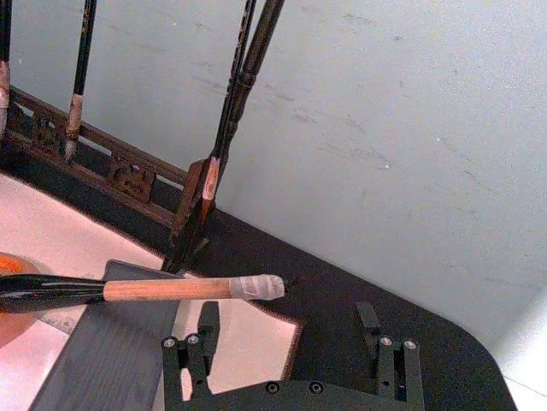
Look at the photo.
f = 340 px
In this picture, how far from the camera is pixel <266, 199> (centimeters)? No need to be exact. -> 47 cm
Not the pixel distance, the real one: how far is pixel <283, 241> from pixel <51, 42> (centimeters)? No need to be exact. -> 44 cm
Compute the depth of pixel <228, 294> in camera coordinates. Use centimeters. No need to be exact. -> 21 cm
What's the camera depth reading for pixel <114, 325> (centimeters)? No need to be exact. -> 22 cm
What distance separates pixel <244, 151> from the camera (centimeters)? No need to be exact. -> 45 cm
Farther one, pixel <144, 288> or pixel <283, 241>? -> Pixel <283, 241>
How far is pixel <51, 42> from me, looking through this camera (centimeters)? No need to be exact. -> 48 cm
